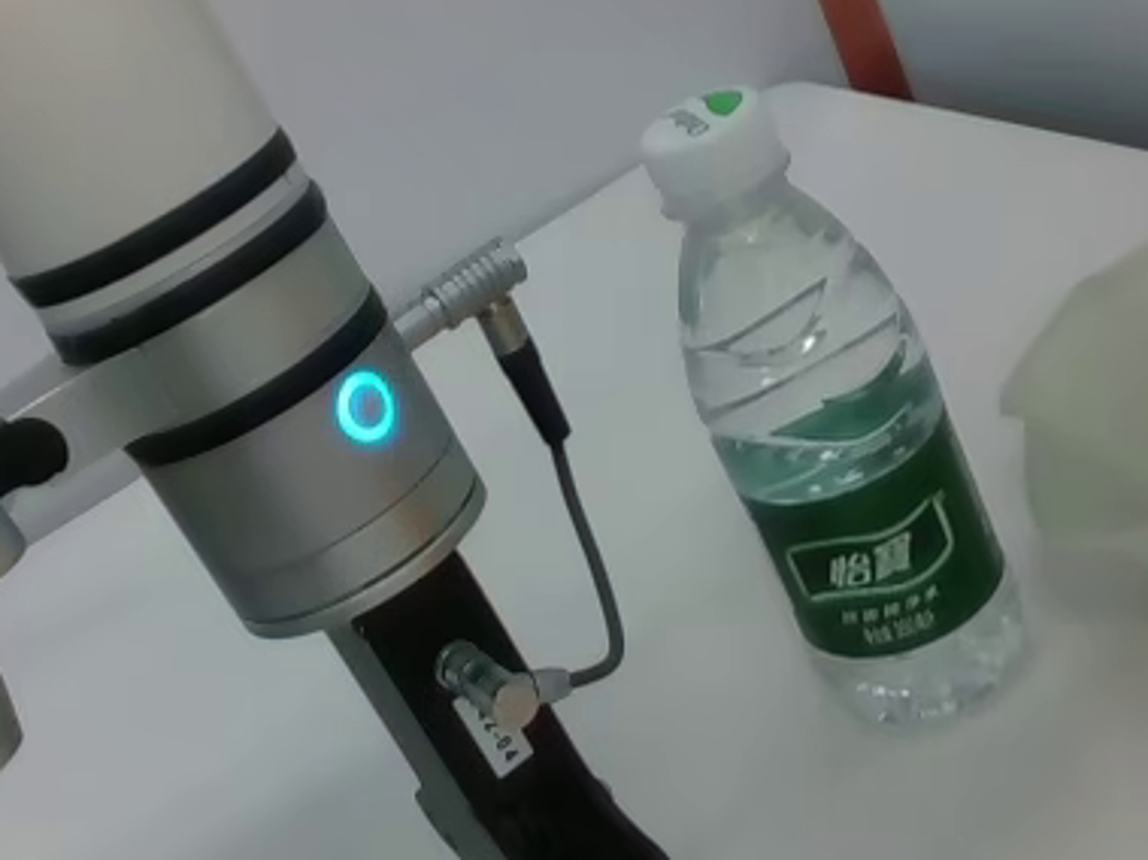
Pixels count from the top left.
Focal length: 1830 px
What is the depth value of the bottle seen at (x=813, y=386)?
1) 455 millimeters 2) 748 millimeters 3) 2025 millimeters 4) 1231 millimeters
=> 1) 455 millimeters
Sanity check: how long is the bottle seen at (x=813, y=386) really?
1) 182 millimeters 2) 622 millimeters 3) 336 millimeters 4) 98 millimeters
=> 1) 182 millimeters
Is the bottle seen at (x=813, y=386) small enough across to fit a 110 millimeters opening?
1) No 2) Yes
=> 2) Yes
